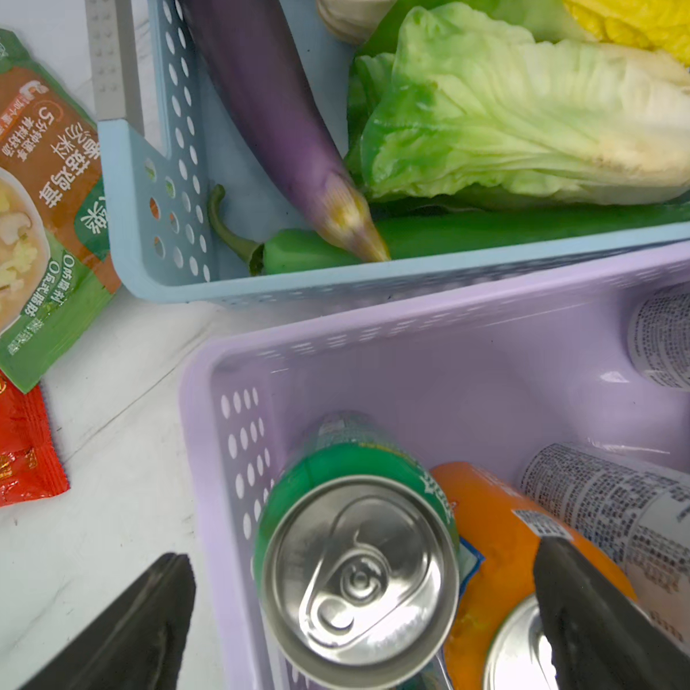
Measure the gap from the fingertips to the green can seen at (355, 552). around 0.9 centimeters
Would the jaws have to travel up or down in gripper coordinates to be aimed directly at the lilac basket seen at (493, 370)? down
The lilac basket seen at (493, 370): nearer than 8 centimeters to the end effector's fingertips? no
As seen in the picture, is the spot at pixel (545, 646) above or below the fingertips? below
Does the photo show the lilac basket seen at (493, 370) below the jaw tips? no
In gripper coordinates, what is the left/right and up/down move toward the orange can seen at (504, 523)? right 5.8 centimeters, down 2.4 centimeters
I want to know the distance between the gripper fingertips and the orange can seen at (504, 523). around 7.0 centimeters
